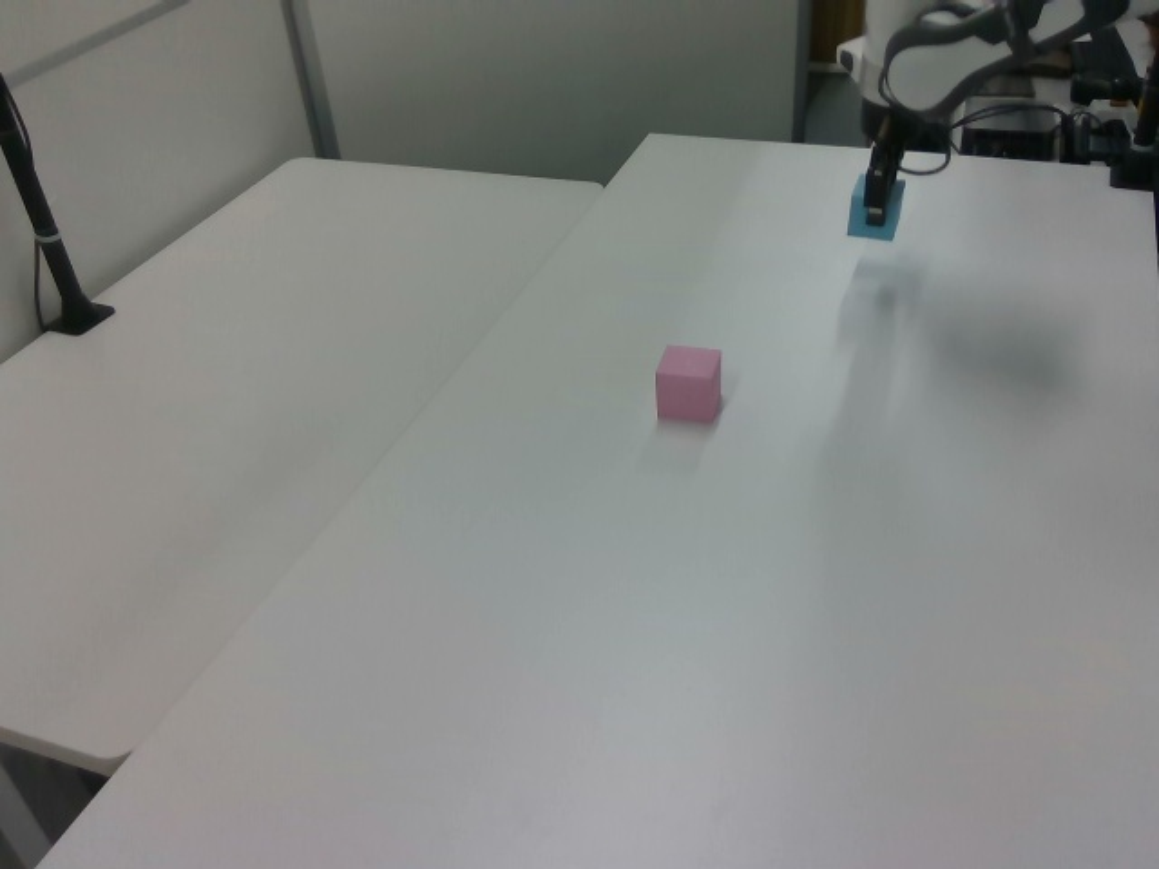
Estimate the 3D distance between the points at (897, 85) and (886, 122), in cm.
16.6
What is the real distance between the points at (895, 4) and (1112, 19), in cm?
25.4
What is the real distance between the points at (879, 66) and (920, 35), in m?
0.140
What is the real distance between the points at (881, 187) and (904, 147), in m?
0.075
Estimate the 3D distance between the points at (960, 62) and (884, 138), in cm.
23.2
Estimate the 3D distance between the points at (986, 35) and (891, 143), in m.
0.267
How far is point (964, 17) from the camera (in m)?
1.130
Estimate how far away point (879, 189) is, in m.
1.353
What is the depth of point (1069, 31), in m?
1.019
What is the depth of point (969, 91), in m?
1.118
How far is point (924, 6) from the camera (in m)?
1.188
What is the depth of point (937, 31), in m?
1.110
